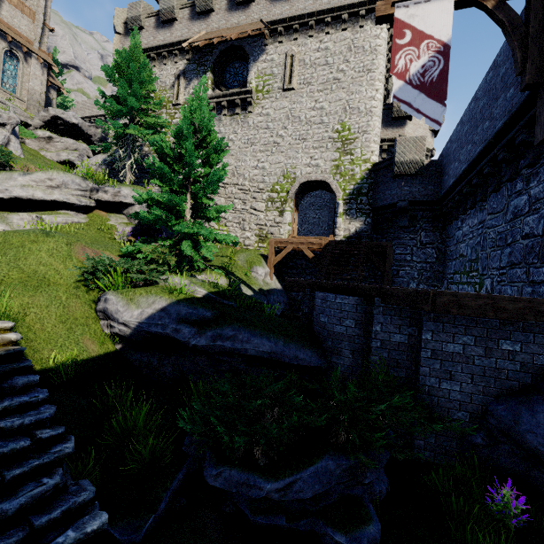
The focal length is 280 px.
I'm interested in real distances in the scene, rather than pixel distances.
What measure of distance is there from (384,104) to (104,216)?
64.9ft

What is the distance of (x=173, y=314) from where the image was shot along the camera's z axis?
709 centimetres

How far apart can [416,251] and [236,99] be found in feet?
48.8

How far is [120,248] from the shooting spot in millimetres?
10260

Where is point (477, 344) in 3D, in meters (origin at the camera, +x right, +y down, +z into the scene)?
(4.04, 1.42, 5.57)

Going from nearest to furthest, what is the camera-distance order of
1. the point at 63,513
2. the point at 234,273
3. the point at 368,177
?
the point at 63,513 < the point at 234,273 < the point at 368,177

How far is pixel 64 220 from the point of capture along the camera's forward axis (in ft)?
39.1

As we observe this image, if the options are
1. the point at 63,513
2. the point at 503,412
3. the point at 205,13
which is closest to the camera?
the point at 63,513

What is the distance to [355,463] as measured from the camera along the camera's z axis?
15.6 ft

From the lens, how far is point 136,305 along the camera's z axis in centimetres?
721

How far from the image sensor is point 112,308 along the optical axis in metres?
7.27

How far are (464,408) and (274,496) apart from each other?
13.5 ft

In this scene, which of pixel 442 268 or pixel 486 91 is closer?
pixel 486 91

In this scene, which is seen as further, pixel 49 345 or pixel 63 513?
pixel 49 345

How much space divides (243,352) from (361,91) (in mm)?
16987

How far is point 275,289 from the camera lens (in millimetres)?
14741

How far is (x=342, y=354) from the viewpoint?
23.1 feet

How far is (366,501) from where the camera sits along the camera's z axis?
4576mm

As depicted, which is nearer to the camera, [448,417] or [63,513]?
[63,513]

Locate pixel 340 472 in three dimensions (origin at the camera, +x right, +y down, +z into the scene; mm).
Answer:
(1114, 3256, 4593)

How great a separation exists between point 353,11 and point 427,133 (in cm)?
942

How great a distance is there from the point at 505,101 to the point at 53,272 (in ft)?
42.9

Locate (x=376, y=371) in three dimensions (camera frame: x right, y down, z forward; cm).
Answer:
(235, 225, 640)
